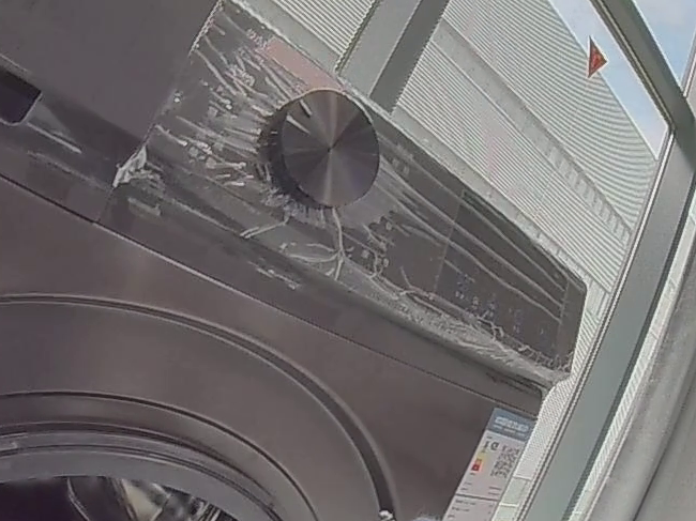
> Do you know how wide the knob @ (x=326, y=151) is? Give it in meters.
0.063
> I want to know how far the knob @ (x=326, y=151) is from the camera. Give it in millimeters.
270
